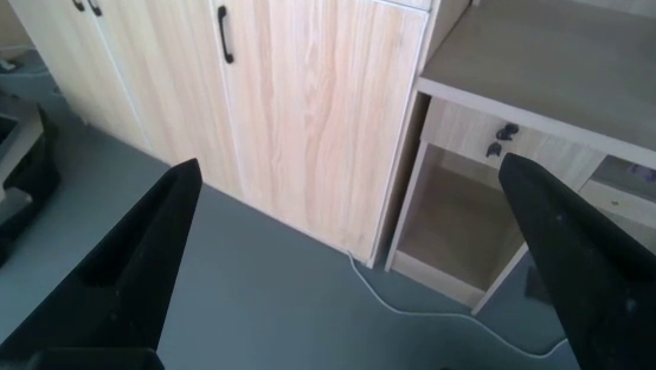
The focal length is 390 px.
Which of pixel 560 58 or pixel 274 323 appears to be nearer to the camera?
pixel 560 58

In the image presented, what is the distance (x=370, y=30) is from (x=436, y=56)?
5.43 inches

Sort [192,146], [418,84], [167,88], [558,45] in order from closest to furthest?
[418,84], [558,45], [167,88], [192,146]

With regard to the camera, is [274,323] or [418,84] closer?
[418,84]

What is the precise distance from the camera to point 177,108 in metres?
0.985

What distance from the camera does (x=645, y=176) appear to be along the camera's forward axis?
2.069 feet

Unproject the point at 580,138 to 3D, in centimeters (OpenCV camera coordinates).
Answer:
(36.6, -6.8, 58.0)

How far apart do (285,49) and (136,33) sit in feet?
1.339

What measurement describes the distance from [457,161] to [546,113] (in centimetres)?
57.9

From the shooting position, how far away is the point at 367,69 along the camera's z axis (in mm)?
665

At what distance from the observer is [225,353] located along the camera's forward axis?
0.927 meters

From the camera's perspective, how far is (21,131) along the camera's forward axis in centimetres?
105.9

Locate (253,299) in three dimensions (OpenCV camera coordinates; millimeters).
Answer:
(-196, 301, 1015)

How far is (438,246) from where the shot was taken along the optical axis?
104.1 cm

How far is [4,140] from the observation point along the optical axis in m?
1.071

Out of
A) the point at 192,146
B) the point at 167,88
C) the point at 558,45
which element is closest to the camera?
the point at 558,45

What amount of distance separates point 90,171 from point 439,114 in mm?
1113

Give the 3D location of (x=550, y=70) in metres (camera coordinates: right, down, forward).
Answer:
(0.371, -0.192, 0.666)

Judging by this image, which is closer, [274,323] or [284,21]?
[284,21]

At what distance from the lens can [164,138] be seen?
3.657 feet

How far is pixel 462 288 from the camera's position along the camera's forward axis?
1.002 m

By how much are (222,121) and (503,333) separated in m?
0.882

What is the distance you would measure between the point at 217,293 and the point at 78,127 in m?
0.837
